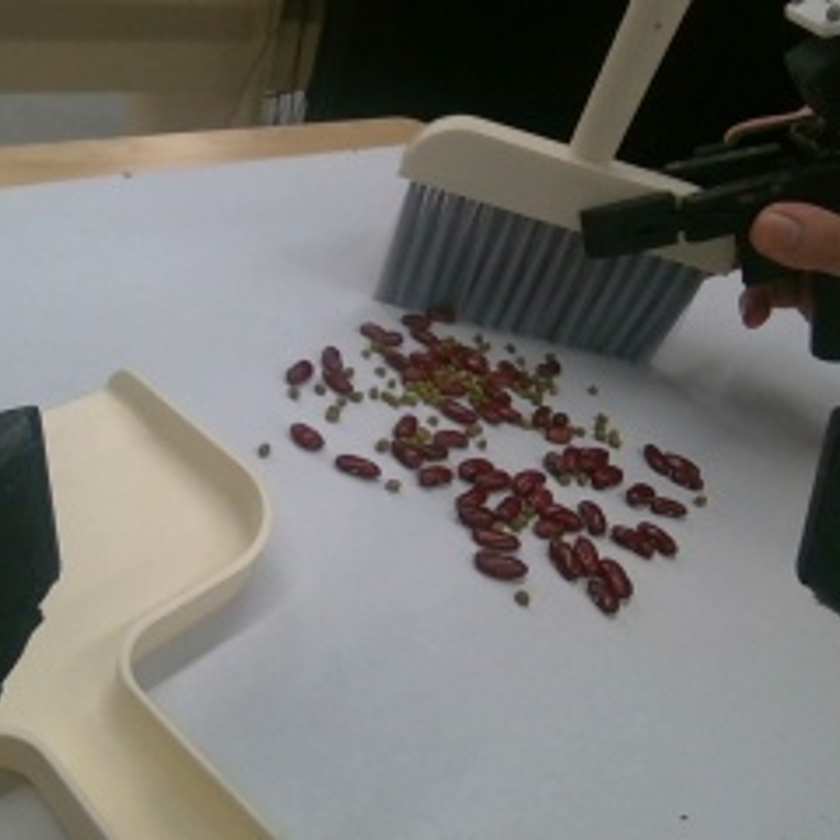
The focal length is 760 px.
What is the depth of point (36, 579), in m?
0.08
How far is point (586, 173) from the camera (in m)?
0.34
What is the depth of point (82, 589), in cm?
21.4
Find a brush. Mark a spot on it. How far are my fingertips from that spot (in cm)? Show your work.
Where the fingertips would meet: pixel (414, 433), depth ≈ 11.2 cm
Brush: pixel (488, 260), depth ≈ 37.2 cm
Ahead = object depth - fingertip depth = 37.2 - 11.2 = 26.0 cm
Right of the fingertips ≈ 5.9 cm
Down from the fingertips ≈ -8.0 cm
Distance = sqrt(ahead^2 + right^2 + down^2) = sqrt(26.0^2 + 5.9^2 + (-8.0)^2) = 27.8 cm
